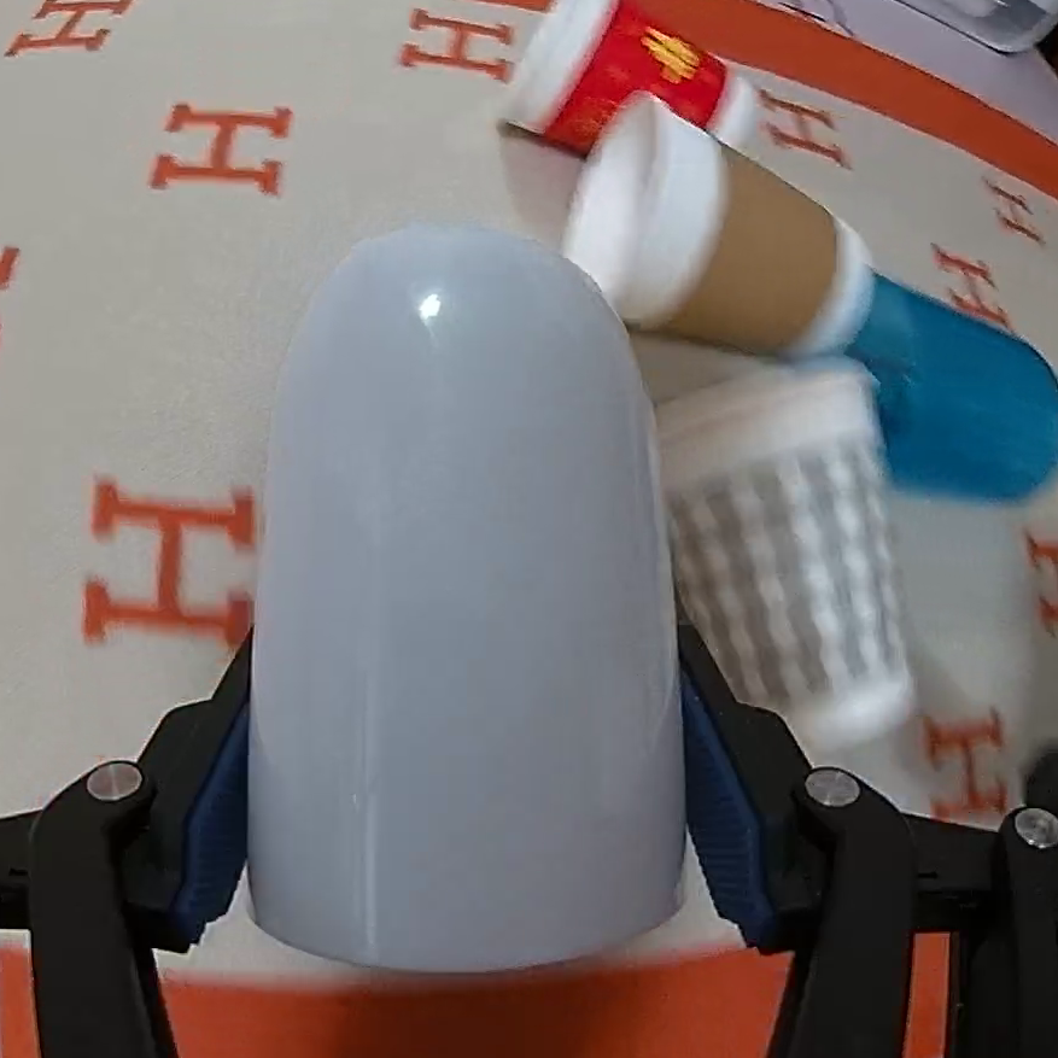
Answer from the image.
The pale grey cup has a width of 54mm.
